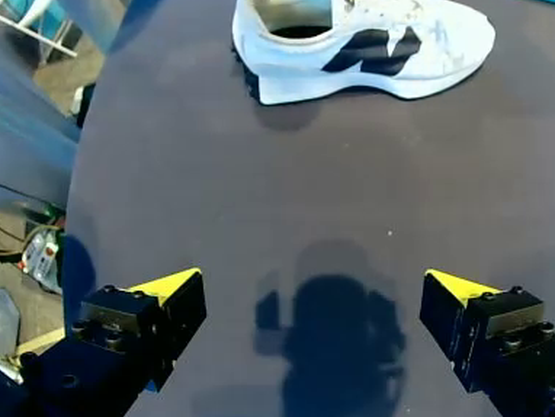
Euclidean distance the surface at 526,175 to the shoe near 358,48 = 230 millimetres
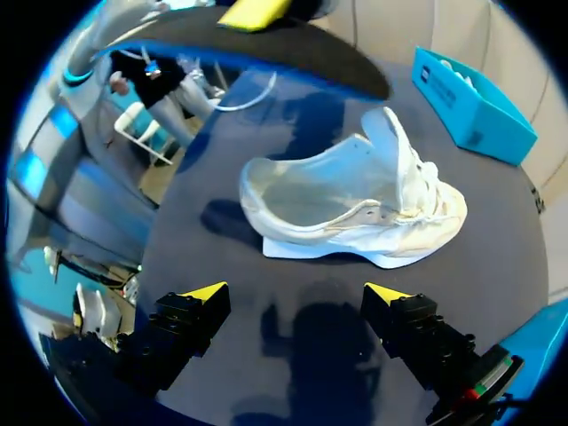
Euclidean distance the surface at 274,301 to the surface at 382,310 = 163 millimetres
